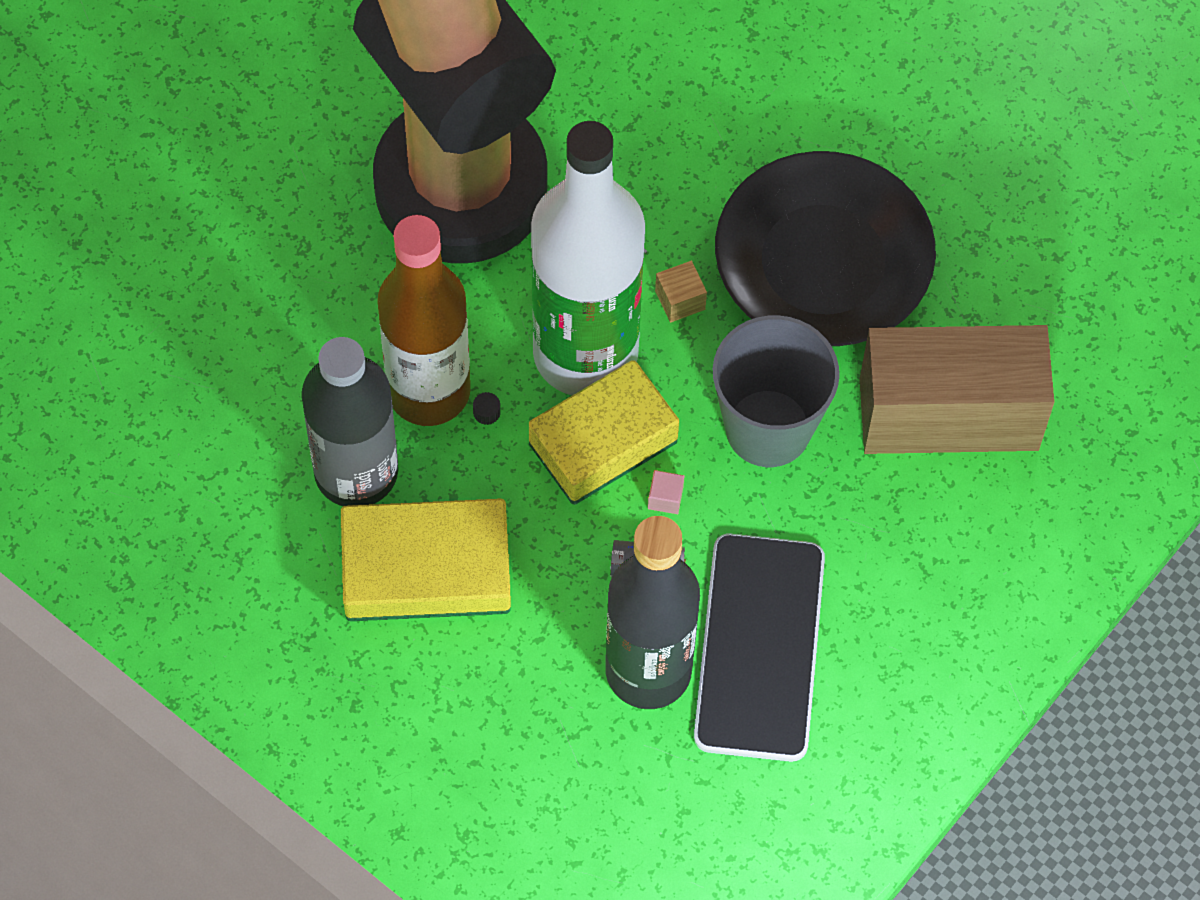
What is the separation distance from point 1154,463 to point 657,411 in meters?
0.356

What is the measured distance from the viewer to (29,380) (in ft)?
7.852

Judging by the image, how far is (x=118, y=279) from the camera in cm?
242.8

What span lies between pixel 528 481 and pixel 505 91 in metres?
0.285

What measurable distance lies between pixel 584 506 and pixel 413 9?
1.313ft

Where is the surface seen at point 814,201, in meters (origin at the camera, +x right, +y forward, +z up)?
(0.157, 2.456, 0.182)

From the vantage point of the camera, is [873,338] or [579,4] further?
[579,4]

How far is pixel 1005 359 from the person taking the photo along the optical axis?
2.320 meters

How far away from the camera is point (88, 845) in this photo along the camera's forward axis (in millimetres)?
2069

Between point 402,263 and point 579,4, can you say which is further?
point 579,4

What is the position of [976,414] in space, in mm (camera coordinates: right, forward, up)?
(261, 2322, 25)

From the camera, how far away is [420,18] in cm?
215.9

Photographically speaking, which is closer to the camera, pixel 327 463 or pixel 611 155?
pixel 611 155

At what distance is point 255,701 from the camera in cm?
229.5

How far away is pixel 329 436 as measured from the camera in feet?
7.384

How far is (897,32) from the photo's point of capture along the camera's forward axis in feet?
8.276

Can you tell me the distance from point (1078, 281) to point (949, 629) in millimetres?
292
